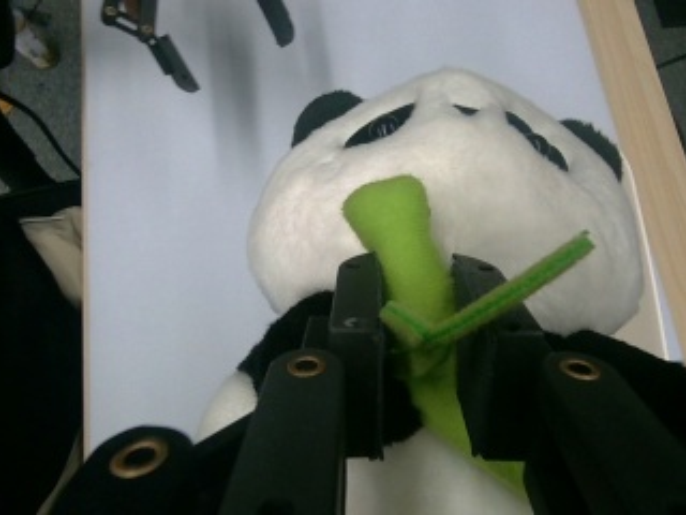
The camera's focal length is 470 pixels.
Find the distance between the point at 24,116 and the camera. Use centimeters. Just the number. 118.0
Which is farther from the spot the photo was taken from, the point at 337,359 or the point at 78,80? point at 78,80
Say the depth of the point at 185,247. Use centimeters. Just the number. 42.1
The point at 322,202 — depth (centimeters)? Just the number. 13.0
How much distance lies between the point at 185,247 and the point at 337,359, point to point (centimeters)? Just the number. 37.7
